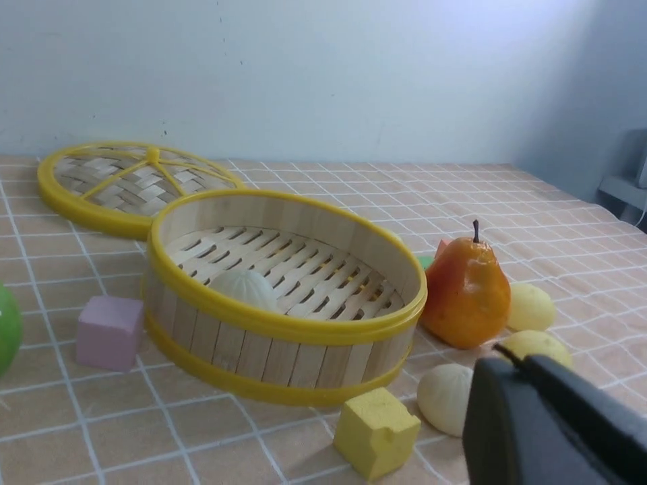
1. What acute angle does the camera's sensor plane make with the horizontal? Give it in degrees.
66
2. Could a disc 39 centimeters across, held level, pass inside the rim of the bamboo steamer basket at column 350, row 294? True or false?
False.
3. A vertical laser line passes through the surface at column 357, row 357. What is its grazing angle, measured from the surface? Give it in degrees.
1
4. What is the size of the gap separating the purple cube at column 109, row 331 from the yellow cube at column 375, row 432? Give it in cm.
13
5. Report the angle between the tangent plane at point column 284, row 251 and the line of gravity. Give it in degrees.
90
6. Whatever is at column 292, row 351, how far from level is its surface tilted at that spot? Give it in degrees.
88
